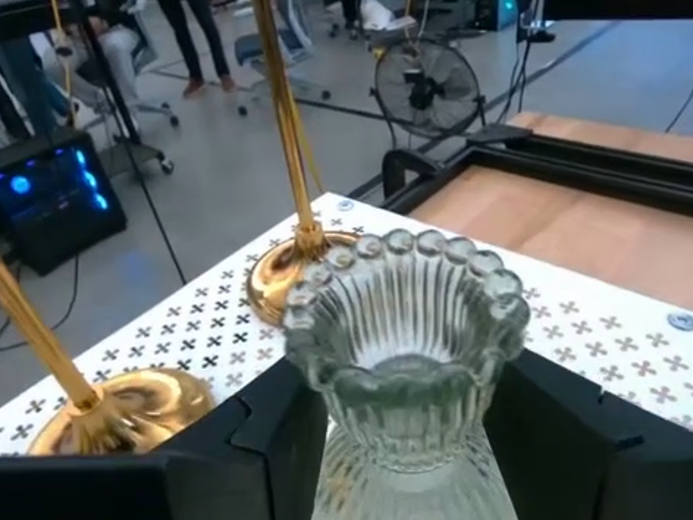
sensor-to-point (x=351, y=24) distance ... 451 centimeters.
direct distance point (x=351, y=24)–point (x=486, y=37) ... 131 centimeters.
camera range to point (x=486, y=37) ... 396 centimeters.
